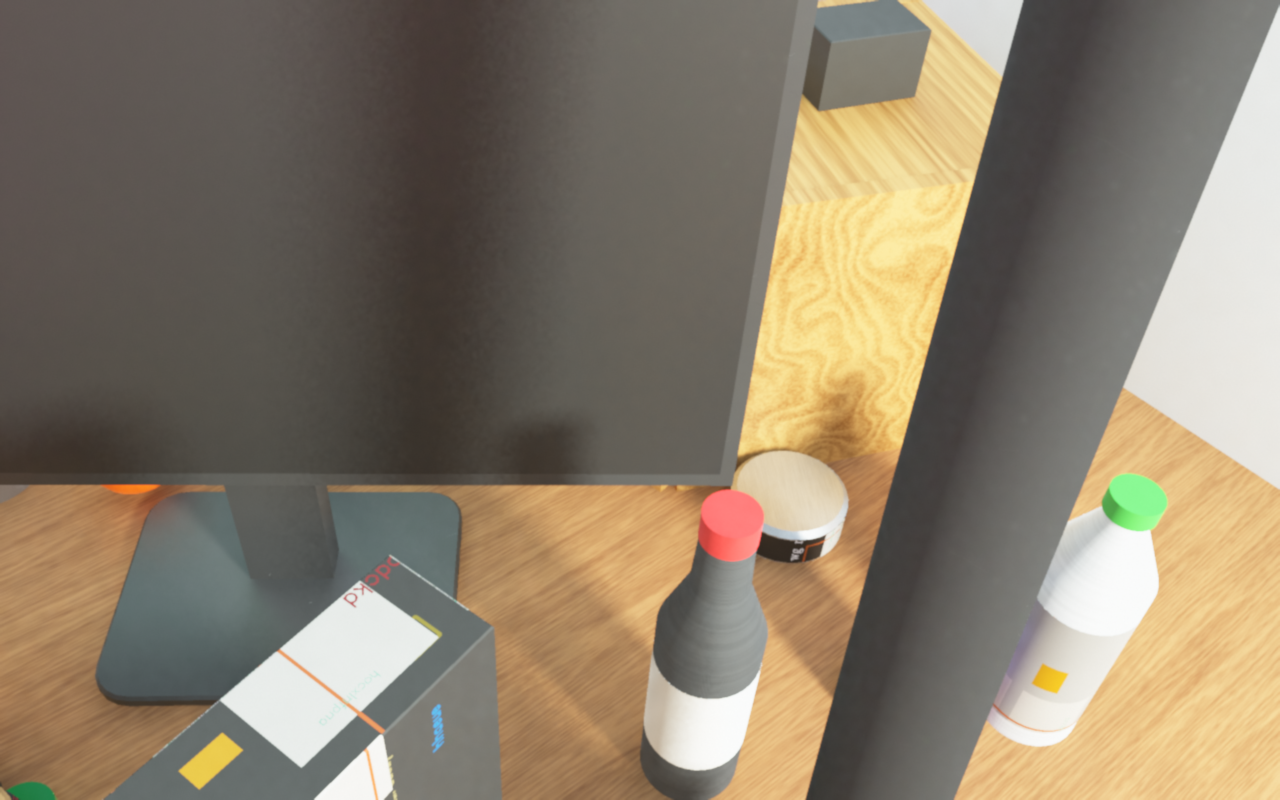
So how far away from us is the can at (x=794, y=504) in this picture?
(1) 199.2 inches
(2) 58.8 inches
(3) 108.3 inches
(4) 32.0 inches
4
What's the range from the camera to the box at (x=864, y=54)?
(1) 18.1 inches
(2) 30.1 inches
(3) 50.0 inches
(4) 83.2 inches
2
Tell me how far into the scene the bottle at (x=1082, y=614) sits, measured from the camera.
(1) 24.9 inches
(2) 48.7 inches
(3) 95.0 inches
1
For this image, determine the depth of the spot at (x=933, y=177).
(1) 19.1 inches
(2) 28.8 inches
2
What depth does the camera see the monitor at (x=372, y=278) at?
(1) 11.8 inches
(2) 44.9 inches
(3) 23.0 inches
(4) 87.6 inches
3
From the camera's viewpoint, is the spot at (x=363, y=731) closer in than the spot at (x=456, y=439)?
(1) Yes
(2) No
1
Which object has the greater depth, the spot at (x=240, y=228) or the spot at (x=1123, y=184)?
(1) the spot at (x=240, y=228)
(2) the spot at (x=1123, y=184)
1
